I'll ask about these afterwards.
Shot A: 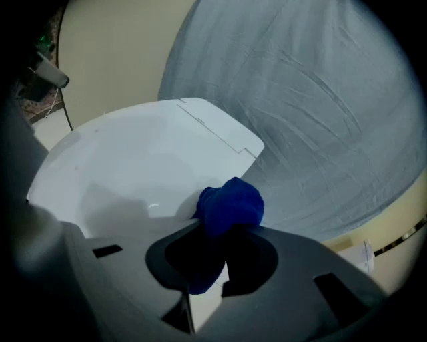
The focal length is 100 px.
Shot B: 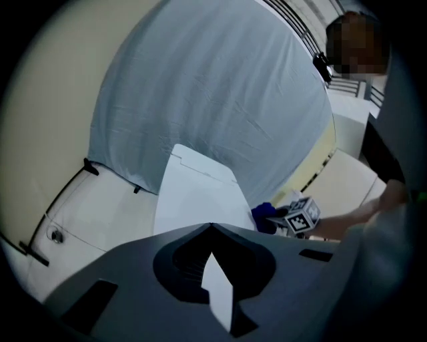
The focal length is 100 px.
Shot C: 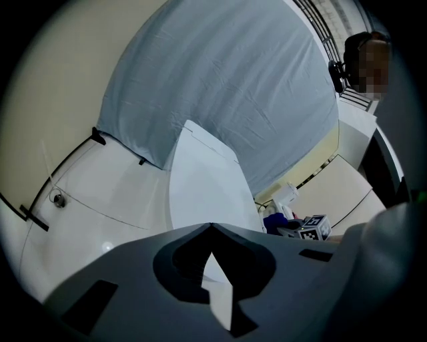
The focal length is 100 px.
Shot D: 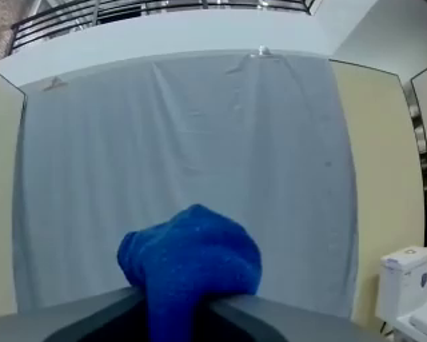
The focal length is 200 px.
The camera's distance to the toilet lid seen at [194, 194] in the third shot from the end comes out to 31.8 centimeters.
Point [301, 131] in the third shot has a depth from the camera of 79.3 centimeters.
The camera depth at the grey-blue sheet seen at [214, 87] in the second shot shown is 50.6 centimeters.
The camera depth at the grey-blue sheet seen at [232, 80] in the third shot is 52.4 centimeters.
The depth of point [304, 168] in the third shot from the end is 117.5 centimeters.
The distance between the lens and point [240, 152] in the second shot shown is 74.8 centimeters.
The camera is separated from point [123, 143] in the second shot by 56.8 centimeters.
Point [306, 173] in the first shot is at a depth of 39.5 centimeters.
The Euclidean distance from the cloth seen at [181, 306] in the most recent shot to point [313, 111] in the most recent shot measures 122.2 centimeters.
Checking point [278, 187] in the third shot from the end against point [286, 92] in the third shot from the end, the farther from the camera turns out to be point [278, 187] in the third shot from the end.
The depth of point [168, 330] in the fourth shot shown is 7.7 centimeters.
